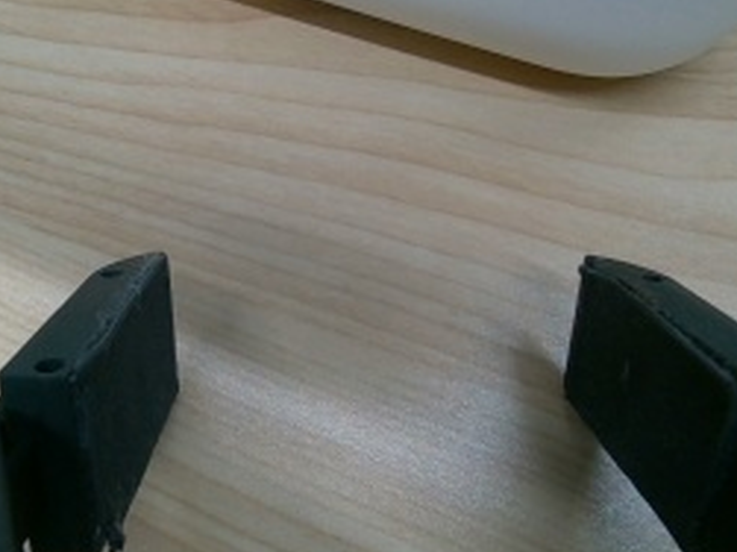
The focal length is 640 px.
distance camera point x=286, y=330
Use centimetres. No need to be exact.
11
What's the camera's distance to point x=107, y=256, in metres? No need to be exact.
0.11
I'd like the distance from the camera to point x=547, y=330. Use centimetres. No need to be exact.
11
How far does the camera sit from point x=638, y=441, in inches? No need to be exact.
3
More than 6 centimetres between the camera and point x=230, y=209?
Yep.
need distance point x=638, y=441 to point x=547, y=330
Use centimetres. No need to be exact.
4
